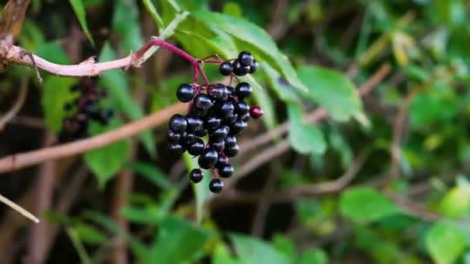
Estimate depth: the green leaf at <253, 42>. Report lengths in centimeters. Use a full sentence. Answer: The camera is separated from the green leaf at <253, 42> by 34.4 centimeters.
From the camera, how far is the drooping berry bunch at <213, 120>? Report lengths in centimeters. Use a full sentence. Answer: Judging by eye, the drooping berry bunch at <213, 120> is 33.3 centimeters from the camera.
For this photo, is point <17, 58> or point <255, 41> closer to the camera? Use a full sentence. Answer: Comparing point <17, 58> and point <255, 41>, the smaller distance from the camera belongs to point <17, 58>.
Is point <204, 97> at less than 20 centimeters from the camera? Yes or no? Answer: No.
